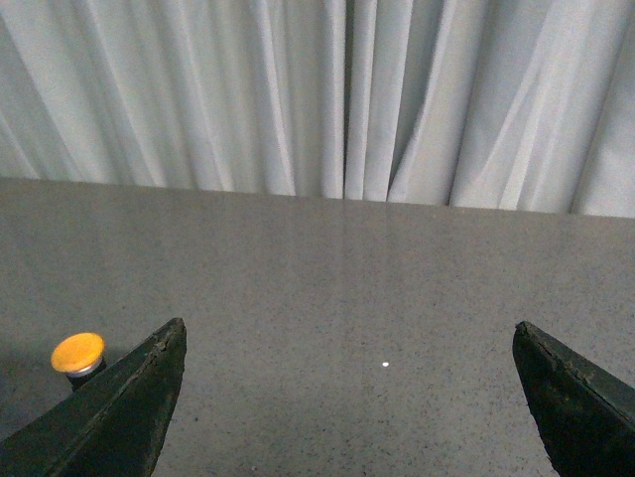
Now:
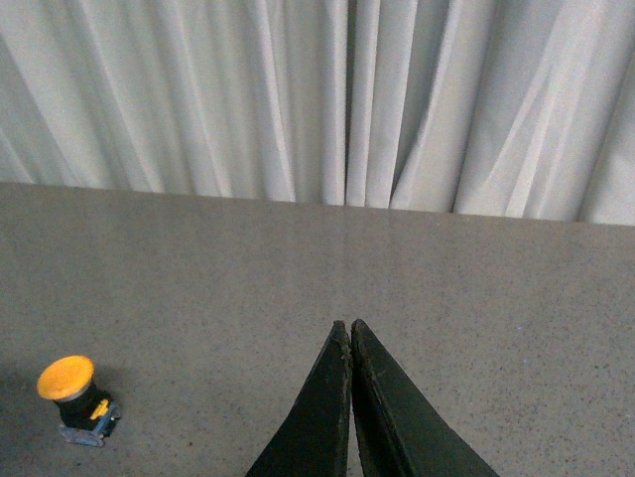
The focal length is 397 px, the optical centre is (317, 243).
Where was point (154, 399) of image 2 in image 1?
hidden
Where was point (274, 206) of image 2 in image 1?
[274, 199]
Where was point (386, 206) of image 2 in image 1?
[384, 199]
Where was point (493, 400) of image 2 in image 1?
[485, 379]
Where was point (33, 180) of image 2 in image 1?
[38, 175]
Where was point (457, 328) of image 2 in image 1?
[452, 313]
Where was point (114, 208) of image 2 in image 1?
[118, 201]
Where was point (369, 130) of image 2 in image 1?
[367, 125]
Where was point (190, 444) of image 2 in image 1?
[196, 419]
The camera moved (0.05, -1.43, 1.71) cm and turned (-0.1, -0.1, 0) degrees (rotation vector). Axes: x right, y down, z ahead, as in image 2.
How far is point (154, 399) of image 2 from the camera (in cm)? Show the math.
Same point in image 1: hidden, so can't triangulate
Estimated depth ≈ 36.0 cm
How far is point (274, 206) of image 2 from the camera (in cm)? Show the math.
Same point in image 1: (274, 199)
Lens distortion: small
Corrected for the turn = (274, 199) rotated by (0.1, 0.1, 0) degrees = (275, 198)
Shift in y = 198 - 206 = -8 px, too small to triangulate
Estimated depth ≈ 68.6 cm
